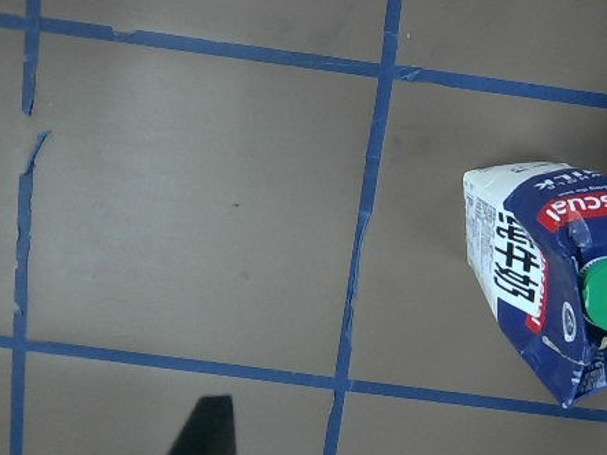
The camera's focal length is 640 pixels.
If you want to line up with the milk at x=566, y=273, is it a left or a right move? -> right
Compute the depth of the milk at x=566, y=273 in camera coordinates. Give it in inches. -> 11.0
